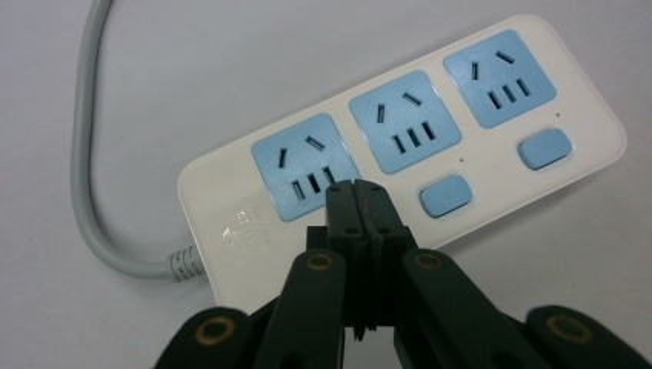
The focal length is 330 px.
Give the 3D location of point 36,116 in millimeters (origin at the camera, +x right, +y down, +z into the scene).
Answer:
(-150, -36, 171)

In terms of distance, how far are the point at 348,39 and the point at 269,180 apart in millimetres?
93

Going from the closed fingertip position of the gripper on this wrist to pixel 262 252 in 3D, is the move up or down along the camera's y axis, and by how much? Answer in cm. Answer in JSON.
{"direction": "down", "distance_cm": 1.8}

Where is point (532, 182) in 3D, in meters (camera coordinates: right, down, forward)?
(0.077, -0.001, 0.123)

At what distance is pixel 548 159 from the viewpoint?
0.402 feet

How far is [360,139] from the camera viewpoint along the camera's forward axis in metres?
0.130

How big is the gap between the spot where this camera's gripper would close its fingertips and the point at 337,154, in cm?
2.5

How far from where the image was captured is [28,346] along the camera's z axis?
0.148 metres

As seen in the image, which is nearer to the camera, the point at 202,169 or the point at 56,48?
the point at 202,169

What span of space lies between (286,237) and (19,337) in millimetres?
134

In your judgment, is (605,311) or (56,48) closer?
(605,311)

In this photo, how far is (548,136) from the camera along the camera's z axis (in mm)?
125

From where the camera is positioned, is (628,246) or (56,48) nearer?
(628,246)

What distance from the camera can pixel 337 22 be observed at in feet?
0.576

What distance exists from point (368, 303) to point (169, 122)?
13.9 cm

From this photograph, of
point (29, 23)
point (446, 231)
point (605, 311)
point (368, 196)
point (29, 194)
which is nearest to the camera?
point (368, 196)

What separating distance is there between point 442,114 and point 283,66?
0.085 metres

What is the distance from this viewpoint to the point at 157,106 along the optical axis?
0.169 metres

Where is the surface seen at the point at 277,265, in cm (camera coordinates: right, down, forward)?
(-1.8, 2.9, 12.2)

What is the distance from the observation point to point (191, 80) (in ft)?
0.563

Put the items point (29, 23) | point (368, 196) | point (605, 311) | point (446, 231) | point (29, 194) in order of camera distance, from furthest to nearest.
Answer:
point (29, 23), point (29, 194), point (605, 311), point (446, 231), point (368, 196)

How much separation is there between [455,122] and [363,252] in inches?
3.08

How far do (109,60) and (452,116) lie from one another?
0.175 meters

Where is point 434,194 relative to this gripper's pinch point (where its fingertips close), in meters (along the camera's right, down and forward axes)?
(0.030, -0.004, 0.009)

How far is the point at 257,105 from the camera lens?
0.548 feet

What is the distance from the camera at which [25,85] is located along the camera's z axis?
175 mm

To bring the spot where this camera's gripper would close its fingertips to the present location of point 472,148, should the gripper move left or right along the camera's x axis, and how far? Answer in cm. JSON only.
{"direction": "right", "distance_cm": 4.6}
